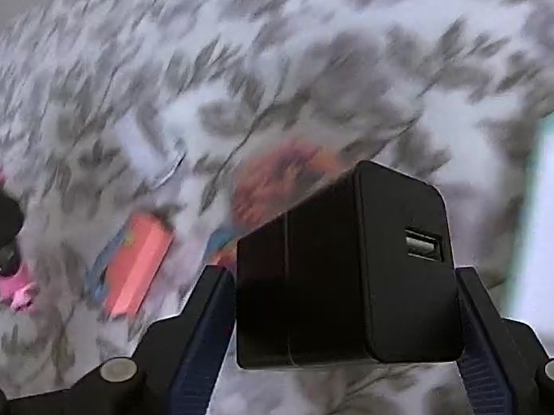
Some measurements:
width of the black charger block at (349, 277)?
(A) 0.011 metres (B) 0.020 metres (C) 0.037 metres
-> (C) 0.037 metres
What depth would a depth sensor at the camera report for the black charger block at (349, 277)?
(A) 0.092 metres (B) 0.183 metres
-> (A) 0.092 metres
